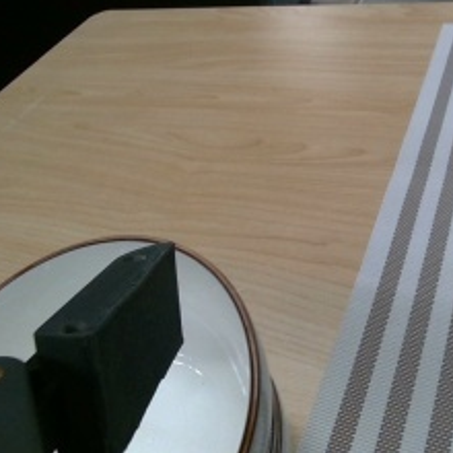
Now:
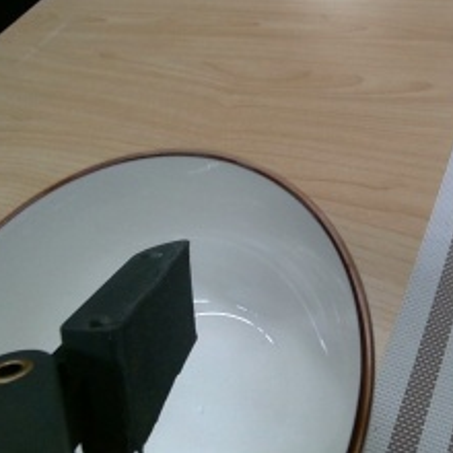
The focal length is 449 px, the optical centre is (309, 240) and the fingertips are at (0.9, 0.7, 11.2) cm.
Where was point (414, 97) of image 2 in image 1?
[350, 162]
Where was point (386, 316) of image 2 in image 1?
[320, 356]
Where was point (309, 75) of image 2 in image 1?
[261, 143]
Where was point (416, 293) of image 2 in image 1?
[346, 335]
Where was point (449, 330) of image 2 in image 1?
[372, 370]
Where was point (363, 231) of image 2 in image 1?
[302, 282]
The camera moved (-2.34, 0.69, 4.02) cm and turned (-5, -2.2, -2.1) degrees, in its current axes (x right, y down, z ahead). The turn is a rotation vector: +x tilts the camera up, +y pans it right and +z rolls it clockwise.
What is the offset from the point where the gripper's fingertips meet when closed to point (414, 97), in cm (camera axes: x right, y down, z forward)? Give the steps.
In image 1: (350, 162)
Lens distortion: small
Without the rotation = (350, 162) rotated by (5, 2.2, 2.1) degrees = (372, 122)
Shift in x = 372 - 414 = -42 px
Pixels from centre = 372 - 309 = 63 px
Depth = (focal length · move right - pixels from centre · move ahead) / shift = (449 · (-2.34) - 63 · 4.02) / (-42) = (-1050.66 - 253.26) / (-42) = -1303.92 / (-42) = 31.0 cm
Right of the camera = (x - centre x) · depth / focal length = (414 - 309) · 31.0 / 449 = 7.2 cm
Down from the camera = (y - centre y) · depth / focal length = (97 - 240) · 31.0 / 449 = -9.9 cm
Offset = (right, down, depth) - fingertips = (7.2, -9.9, 31.0) - (0.9, 0.7, 11.2) = (6.3, -10.6, 19.8) cm
Is that point where the fingertips would close? no
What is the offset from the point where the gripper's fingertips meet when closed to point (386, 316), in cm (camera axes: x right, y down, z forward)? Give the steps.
In image 1: (320, 356)
Lens distortion: small
Without the rotation = (320, 356) rotated by (5, 2.2, 2.1) degrees = (333, 316)
Shift in x = 333 - 386 = -53 px
Pixels from centre = 333 - 309 = 24 px
Depth = (focal length · move right - pixels from centre · move ahead) / shift = (449 · (-2.34) - 24 · 4.02) / (-53) = (-1050.66 - 96.48) / (-53) = -1147.14 / (-53) = 21.6 cm
Right of the camera = (x - centre x) · depth / focal length = (386 - 309) · 21.6 / 449 = 3.7 cm
Down from the camera = (y - centre y) · depth / focal length = (316 - 240) · 21.6 / 449 = 3.7 cm
Offset = (right, down, depth) - fingertips = (3.7, 3.7, 21.6) - (0.9, 0.7, 11.2) = (2.8, 3.0, 10.4) cm
Is that point where the fingertips would close? no
